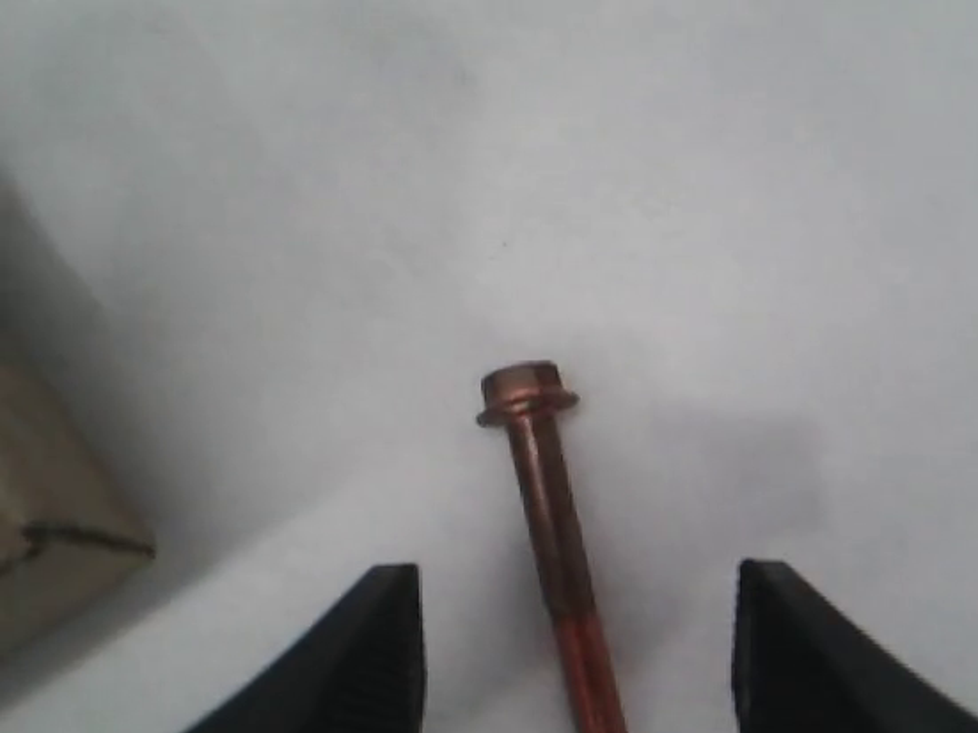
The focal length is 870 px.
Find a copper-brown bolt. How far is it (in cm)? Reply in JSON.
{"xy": [526, 394], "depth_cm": 16.2}
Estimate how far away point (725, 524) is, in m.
0.184
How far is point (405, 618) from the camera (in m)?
0.105
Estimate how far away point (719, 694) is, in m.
0.176
